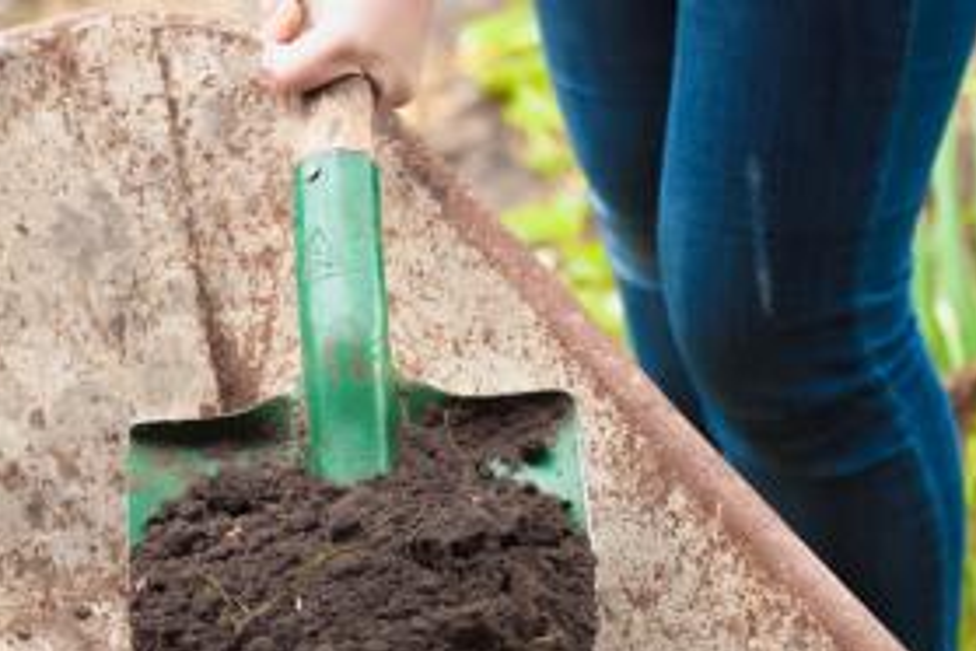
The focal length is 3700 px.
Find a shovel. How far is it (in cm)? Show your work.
Pixel: (337, 348)
Edge pixels: (316, 474), (365, 82)
Size in the image = √((365 - 316)² + (474 - 82)²) = 395 px
Actual size ≈ 19.7 cm
Depth = focal length · actual size / size in the image = 3700 · 19.7 / 395 = 184.5 cm
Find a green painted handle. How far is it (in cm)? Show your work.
Pixel: (344, 316)
Edge pixels: (355, 481), (362, 85)
Size in the image = √((362 - 355)² + (481 - 85)²) = 396 px
Actual size ≈ 19.5 cm
Depth = focal length · actual size / size in the image = 3700 · 19.5 / 396 = 182.2 cm
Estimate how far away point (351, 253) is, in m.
1.85
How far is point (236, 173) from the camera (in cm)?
212.3
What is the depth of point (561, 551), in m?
1.75
